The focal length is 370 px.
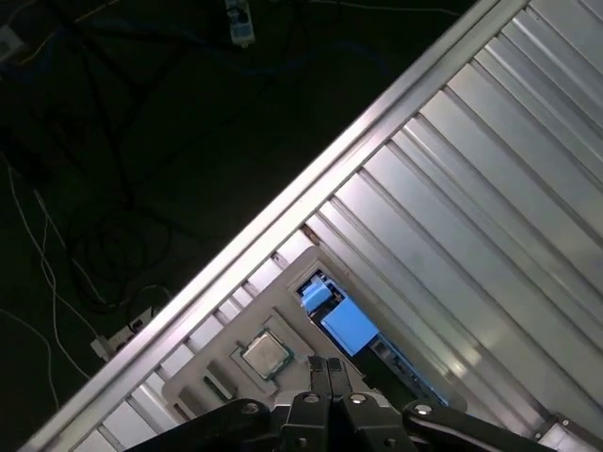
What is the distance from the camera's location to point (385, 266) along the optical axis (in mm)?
366

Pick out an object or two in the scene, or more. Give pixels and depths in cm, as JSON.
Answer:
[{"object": "grey fixture plate", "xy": [221, 356], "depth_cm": 35.2}, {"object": "disk", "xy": [347, 325], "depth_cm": 20.6}]

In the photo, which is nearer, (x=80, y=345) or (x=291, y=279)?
(x=291, y=279)

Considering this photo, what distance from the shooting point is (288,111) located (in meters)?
1.22

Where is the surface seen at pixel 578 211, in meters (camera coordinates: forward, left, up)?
(0.368, -0.277, 0.020)

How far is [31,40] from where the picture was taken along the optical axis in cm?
122.1

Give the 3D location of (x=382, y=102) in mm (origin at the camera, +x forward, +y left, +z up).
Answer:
(370, -81, 128)

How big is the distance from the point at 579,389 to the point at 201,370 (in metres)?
0.36

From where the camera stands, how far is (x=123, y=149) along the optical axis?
3.985 ft

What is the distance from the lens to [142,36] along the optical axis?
99.7cm

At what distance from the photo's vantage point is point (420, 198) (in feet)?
1.21

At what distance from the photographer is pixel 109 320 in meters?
1.20

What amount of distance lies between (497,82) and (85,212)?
1241 millimetres

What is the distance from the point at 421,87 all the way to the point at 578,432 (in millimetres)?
349

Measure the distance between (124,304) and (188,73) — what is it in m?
0.78

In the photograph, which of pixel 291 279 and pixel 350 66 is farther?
pixel 350 66

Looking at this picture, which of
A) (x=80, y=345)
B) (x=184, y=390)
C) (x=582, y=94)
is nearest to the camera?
(x=184, y=390)

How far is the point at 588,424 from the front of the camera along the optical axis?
358mm
